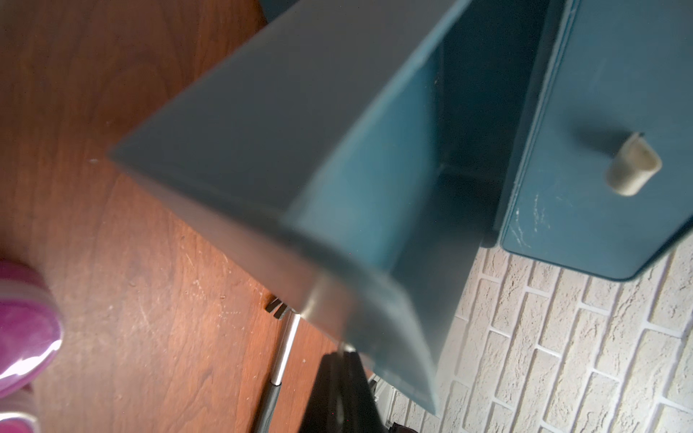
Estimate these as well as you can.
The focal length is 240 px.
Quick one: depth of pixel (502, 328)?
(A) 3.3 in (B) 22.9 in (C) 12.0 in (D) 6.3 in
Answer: (B) 22.9 in
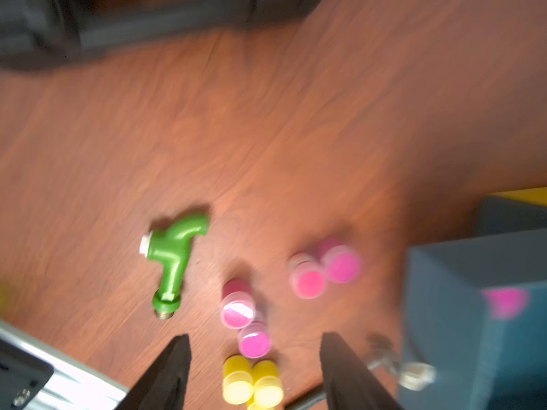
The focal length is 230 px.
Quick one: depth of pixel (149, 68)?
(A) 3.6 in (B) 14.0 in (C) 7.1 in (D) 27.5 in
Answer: (C) 7.1 in
